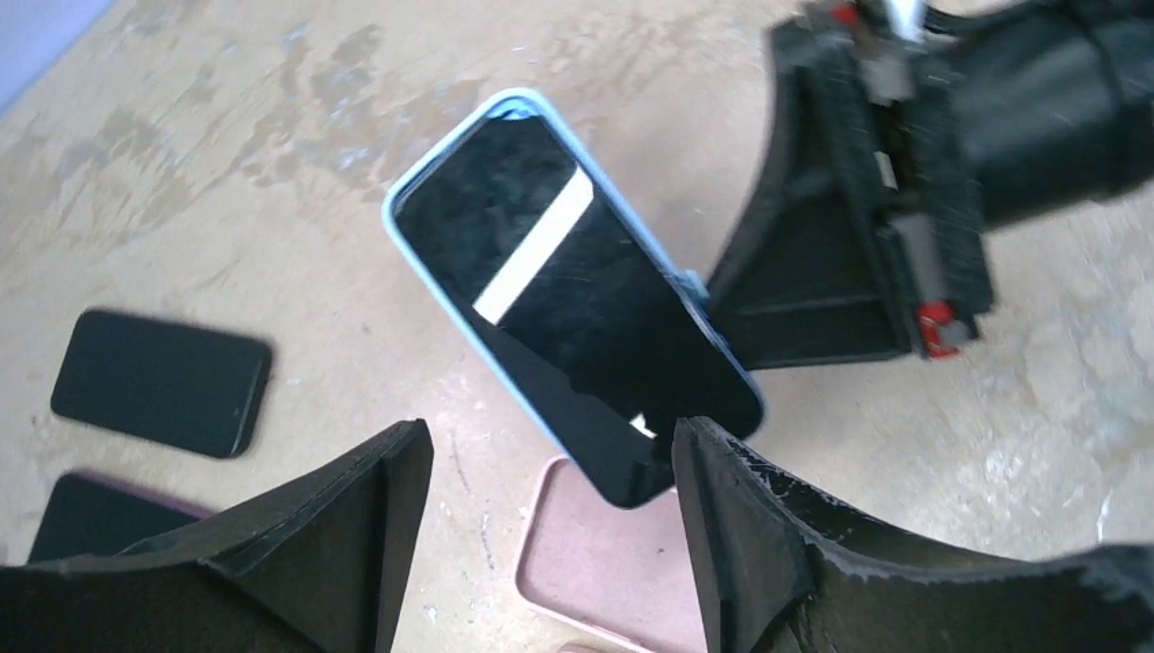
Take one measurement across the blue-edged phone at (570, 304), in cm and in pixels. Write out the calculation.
Real span ≈ 7.6 cm
Edges: (492, 365), (655, 239)
Span in the image = √((655 - 492)² + (365 - 239)²) = 206 px
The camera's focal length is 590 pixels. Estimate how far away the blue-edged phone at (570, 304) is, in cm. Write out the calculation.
Distance from the camera = focal length × real span / span in the image = 590 × 7.6 / 206 = 21.8 cm
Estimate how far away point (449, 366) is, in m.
0.32
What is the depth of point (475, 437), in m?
0.31
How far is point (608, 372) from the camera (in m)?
0.21
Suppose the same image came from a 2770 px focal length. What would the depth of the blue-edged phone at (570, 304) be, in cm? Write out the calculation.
Distance from the camera = focal length × real span / span in the image = 2770 × 7.6 / 206 = 102.2 cm
